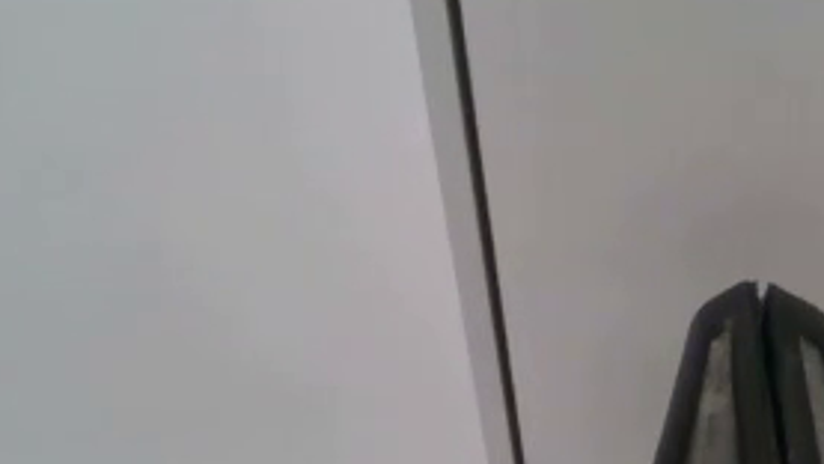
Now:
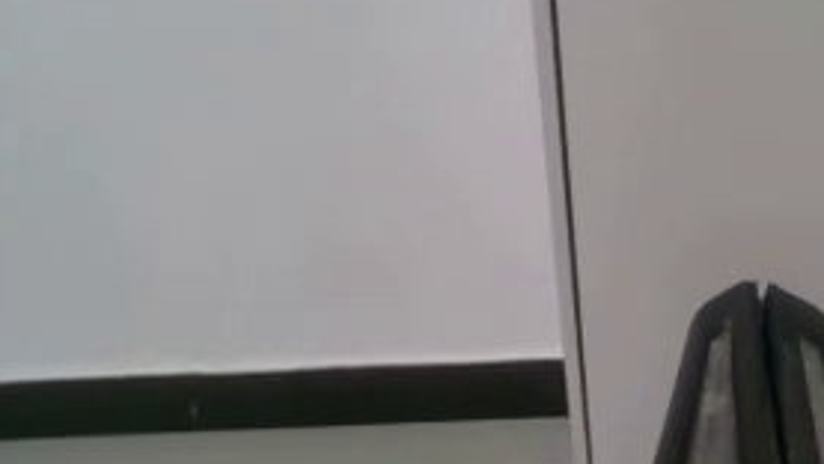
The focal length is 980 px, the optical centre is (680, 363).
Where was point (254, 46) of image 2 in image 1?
[79, 114]
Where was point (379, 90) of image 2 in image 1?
[261, 171]
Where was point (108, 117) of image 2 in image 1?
out of view
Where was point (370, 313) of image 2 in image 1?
[275, 450]
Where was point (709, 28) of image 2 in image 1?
[727, 143]
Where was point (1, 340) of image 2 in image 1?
out of view
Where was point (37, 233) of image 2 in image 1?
out of view
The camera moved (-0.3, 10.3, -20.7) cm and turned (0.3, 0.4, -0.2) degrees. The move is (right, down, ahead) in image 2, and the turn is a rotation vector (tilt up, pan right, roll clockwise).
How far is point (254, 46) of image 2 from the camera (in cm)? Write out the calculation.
Same point in image 1: (79, 114)
Lens distortion: small
Without the rotation = (79, 114) rotated by (-0.3, -0.4, 0.2) degrees = (71, 116)
Shift in x = 71 - 254 = -183 px
Pixels from centre = 71 - 680 = -609 px
Depth = (focal length * move right - pixels from centre * move ahead) / shift = (980 * (-0.3) - (-609) * (-20.7)) / (-183) = (-294 - 12606.3) / (-183) = -12900.3 / (-183) = 70.5 cm
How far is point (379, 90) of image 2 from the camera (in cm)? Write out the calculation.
Same point in image 1: (261, 171)
Lens distortion: small
Without the rotation = (261, 171) rotated by (-0.3, -0.4, 0.2) degrees = (254, 174)
Shift in x = 254 - 379 = -125 px
Pixels from centre = 254 - 680 = -426 px
Depth = (focal length * move right - pixels from centre * move ahead) / shift = (980 * (-0.3) - (-426) * (-20.7)) / (-125) = (-294 - 8818.2) / (-125) = -9112.2 / (-125) = 72.9 cm
